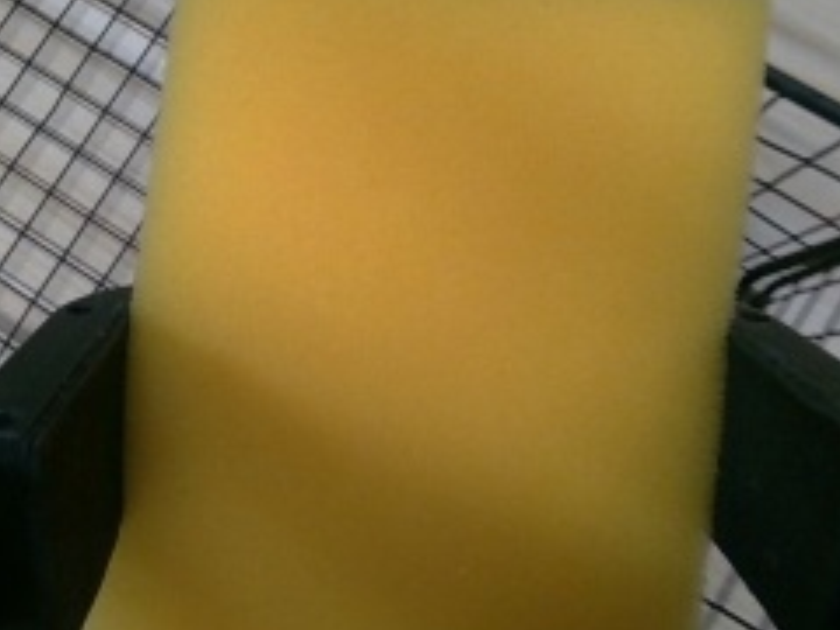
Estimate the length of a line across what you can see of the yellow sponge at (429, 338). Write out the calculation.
Actual size ~ 6.7 cm
Endpoints: (134, 304), (722, 373)
Size in the image = sqrt((722 - 134)**2 + (373 - 304)**2) = 592 px
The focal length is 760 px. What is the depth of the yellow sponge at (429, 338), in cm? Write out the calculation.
Depth = focal length * actual size / size in the image = 760 * 6.7 / 592 = 8.6 cm
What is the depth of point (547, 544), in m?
0.083
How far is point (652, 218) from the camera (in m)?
0.082
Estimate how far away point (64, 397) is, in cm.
7.2
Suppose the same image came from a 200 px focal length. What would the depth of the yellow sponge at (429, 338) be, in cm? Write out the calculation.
Depth = focal length * actual size / size in the image = 200 * 6.7 / 592 = 2.3 cm
